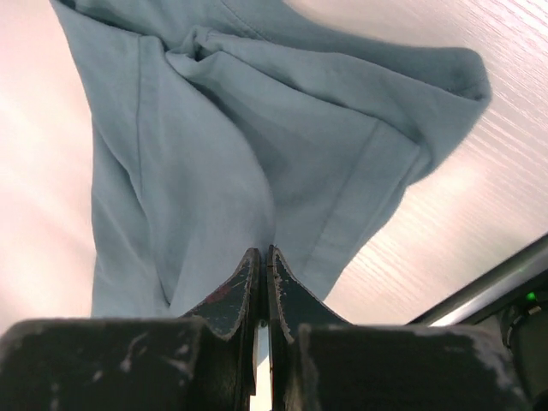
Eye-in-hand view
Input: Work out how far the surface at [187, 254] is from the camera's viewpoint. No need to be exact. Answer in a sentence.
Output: Judging by eye, the surface at [187, 254] is 272 millimetres from the camera.
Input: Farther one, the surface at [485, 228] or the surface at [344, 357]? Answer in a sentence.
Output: Between the surface at [485, 228] and the surface at [344, 357], the greater distance from the camera belongs to the surface at [485, 228].
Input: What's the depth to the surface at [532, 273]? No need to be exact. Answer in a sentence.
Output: Measured from the camera, the surface at [532, 273] is 183 millimetres away.
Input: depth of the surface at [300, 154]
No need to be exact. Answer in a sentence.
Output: The picture puts the surface at [300, 154] at a depth of 192 millimetres.
